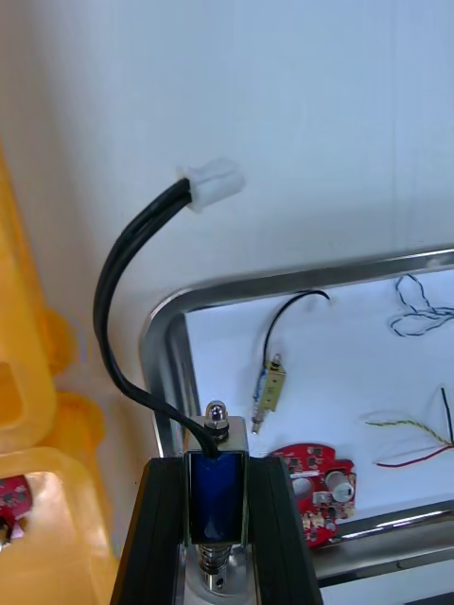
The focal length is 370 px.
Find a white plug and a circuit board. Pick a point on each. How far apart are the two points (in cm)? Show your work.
White plug: at (213, 181), depth ≈ 22.3 cm
Circuit board: at (319, 511), depth ≈ 28.9 cm
Difference across the image ≈ 25.2 cm
Depth difference = 28.9 − 22.3 = 6.6 cm
Distance = √(difference across the image² + depth difference²) = √(25.2² + 6.6²) = 26.0 cm
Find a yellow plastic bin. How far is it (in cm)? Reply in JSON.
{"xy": [65, 544], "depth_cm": 27.9}
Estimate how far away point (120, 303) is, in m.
0.235
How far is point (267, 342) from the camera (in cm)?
25.3
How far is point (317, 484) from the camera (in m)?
0.286
